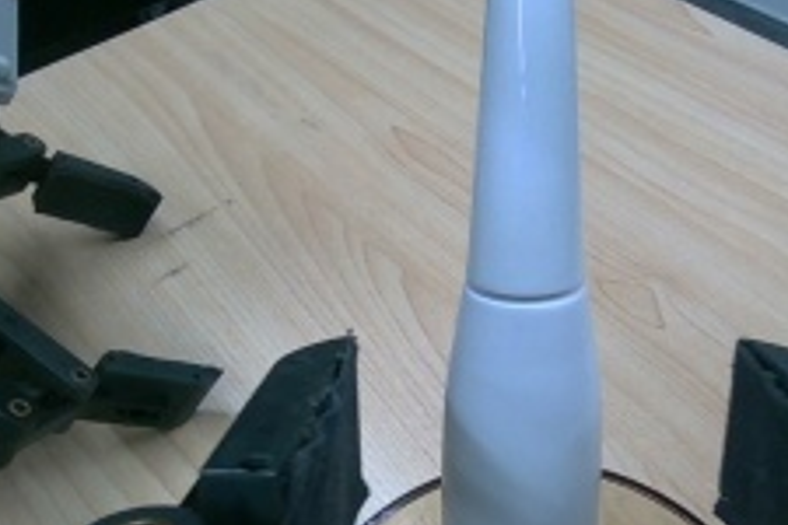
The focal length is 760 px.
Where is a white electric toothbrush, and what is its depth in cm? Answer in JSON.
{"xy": [523, 418], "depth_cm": 8.8}
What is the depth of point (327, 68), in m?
0.370
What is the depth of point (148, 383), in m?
0.227
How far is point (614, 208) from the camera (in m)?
0.310
